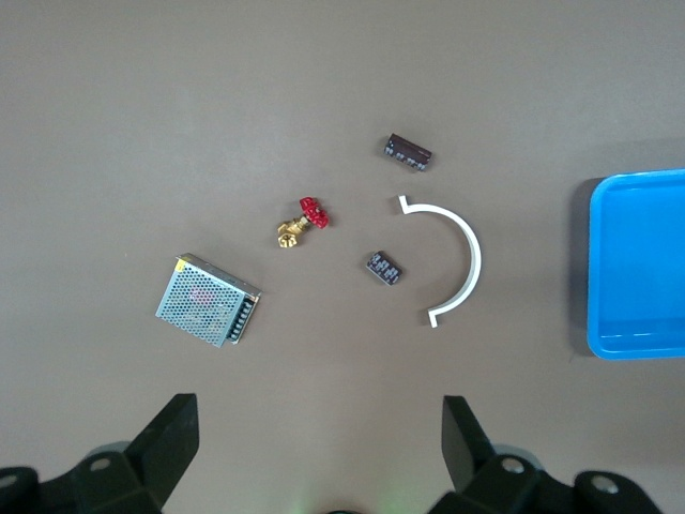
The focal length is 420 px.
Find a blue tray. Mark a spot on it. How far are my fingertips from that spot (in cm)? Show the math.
Where the fingertips would meet: at (319, 418), depth ~ 16.4 cm
Blue tray: at (636, 288), depth ~ 60.2 cm
Forward = object depth - fingertip depth = 60.2 - 16.4 = 43.8 cm
Right of the fingertips ~ 43.5 cm
Down from the fingertips ~ -2.3 cm
Total distance = sqrt(forward**2 + right**2 + down**2) = sqrt(43.8**2 + 43.5**2 + (-2.3)**2) = 61.8 cm
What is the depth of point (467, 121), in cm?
57.6
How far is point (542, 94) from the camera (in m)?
0.563
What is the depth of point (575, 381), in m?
0.638
